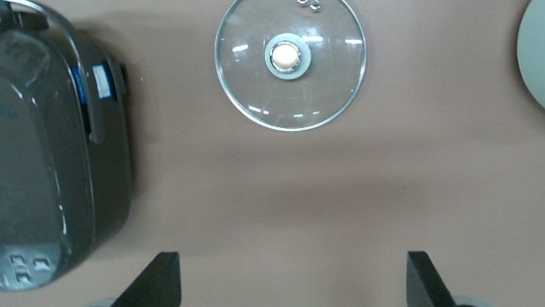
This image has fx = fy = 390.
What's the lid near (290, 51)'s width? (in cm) ~24.1 centimeters
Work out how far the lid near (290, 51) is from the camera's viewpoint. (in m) ~0.551 meters
